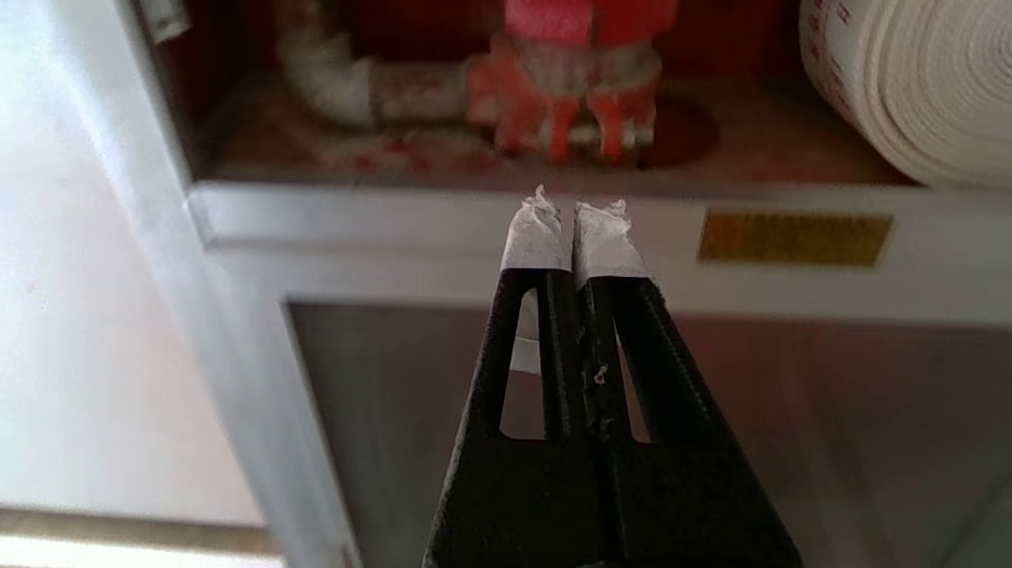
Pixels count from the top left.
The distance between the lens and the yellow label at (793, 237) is 36.1 cm.
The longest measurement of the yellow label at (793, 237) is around 9.3 cm.
